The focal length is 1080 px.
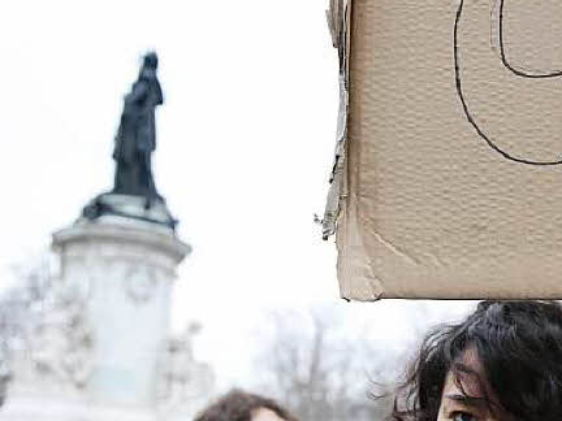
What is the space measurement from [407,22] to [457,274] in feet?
1.37

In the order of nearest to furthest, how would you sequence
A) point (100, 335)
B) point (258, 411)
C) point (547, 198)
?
point (547, 198) → point (258, 411) → point (100, 335)

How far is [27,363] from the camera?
19249 millimetres

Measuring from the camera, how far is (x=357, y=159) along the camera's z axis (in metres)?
1.65

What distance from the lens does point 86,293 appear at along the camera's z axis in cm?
1960

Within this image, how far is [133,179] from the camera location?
22362 millimetres

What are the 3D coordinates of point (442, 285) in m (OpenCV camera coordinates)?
(0.24, 0.11, 1.57)

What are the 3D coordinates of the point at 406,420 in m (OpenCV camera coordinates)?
(0.26, 0.43, 2.21)

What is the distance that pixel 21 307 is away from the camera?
39.5 m

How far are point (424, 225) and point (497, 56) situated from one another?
0.30 metres

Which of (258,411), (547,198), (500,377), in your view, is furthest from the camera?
(258,411)

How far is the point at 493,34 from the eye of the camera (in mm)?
1664

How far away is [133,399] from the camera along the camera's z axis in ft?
63.9

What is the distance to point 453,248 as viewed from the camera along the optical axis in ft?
5.20

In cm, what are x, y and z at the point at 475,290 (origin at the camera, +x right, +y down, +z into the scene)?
(28, 12, 156)

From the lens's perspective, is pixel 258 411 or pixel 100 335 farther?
pixel 100 335

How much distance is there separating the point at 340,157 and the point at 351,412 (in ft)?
142

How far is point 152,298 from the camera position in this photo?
20032 millimetres

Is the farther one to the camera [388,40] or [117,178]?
[117,178]

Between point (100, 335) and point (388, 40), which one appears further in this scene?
point (100, 335)

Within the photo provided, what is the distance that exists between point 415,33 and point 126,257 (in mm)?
18391

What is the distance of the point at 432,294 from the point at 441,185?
0.17 meters

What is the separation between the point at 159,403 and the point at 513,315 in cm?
1817
